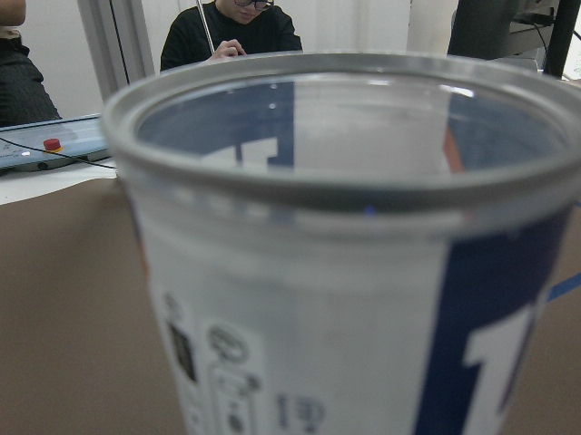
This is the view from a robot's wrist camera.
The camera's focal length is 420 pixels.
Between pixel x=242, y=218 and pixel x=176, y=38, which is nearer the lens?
pixel x=242, y=218
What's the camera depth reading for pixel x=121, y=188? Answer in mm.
515
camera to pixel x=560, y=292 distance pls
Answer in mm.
339
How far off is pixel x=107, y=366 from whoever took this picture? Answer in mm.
293
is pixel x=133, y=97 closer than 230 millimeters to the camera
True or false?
true
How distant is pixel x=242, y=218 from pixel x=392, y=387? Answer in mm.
62
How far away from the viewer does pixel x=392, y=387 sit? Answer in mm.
111
